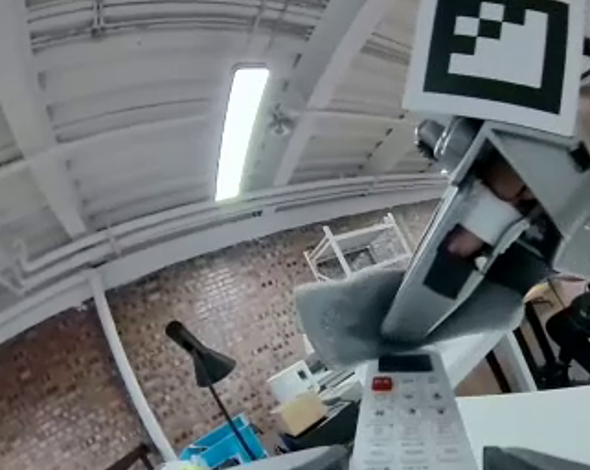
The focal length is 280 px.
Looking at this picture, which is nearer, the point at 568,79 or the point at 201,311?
the point at 568,79

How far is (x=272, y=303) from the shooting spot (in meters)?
2.962

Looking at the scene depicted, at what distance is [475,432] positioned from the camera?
308mm

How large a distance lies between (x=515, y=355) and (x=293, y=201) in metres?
2.854

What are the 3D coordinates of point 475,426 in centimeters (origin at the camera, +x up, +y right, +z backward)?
(-32.1, 28.6, -32.3)

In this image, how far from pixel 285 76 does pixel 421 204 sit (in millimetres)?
3167

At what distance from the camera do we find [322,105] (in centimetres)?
227.2

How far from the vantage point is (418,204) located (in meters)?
4.430

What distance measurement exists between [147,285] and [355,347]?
3.007 m

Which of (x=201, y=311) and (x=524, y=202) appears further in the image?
(x=201, y=311)

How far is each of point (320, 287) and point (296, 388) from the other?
116.0 centimetres

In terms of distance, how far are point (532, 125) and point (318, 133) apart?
318.5cm

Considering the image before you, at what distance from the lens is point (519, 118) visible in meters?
0.071

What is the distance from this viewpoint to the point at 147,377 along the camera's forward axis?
7.639ft

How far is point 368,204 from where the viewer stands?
4002mm

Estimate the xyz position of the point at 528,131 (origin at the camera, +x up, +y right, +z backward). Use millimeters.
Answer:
(40, 71, -72)

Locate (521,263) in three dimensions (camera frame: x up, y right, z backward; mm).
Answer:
(-9, 117, -115)

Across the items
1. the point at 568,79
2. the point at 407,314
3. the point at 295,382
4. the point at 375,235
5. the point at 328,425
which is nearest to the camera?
the point at 568,79

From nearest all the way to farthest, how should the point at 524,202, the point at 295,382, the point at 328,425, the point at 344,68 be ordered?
the point at 524,202, the point at 328,425, the point at 295,382, the point at 344,68

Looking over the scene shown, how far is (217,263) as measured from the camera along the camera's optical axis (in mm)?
3039

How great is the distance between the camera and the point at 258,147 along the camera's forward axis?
2.940 m

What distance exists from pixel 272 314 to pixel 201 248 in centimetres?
99.9

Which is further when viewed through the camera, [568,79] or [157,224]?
[157,224]
